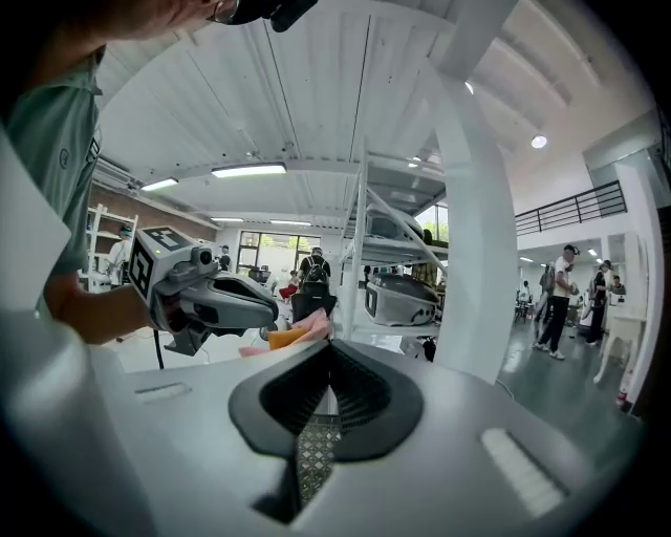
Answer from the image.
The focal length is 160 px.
[request] Camera-wise, pixel x=239, y=166 or pixel x=242, y=158, which is closer?
[reply] pixel x=239, y=166
[request] Where along the depth axis is pixel x=425, y=341, counting from the camera in meters? Just the number.
[reply] 1.31
[request] what is distance between pixel x=425, y=341 and pixel x=476, y=300
Report lengths in meters. Just the number.
[reply] 1.08
[request] Please compare pixel x=476, y=300 and pixel x=276, y=275 and say which is nearer to the camera.
[reply] pixel x=476, y=300
[request] what depth is pixel x=354, y=263 at
Report lengths in meters. Just the number.
[reply] 0.71
[request] Distance from pixel x=354, y=263 to pixel x=239, y=166 in meters? Just the number.
[reply] 2.34
[request] How far does pixel x=304, y=250 lie from the point of view of this shot in meters? Just the number.
[reply] 5.39
